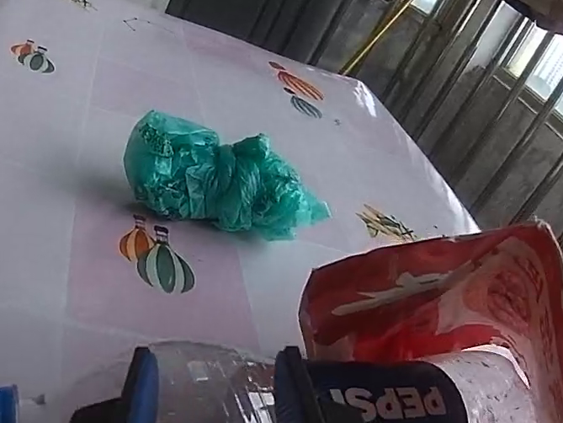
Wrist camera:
Q1. Would tapping the green plastic bag at pixel (x=177, y=167) from the right move it closer to the middle of the image?
A1. No.

Q2. After exchanging the two side halves of this picture, would the right half contain the part of the green plastic bag at pixel (x=177, y=167)?
A2. Yes.

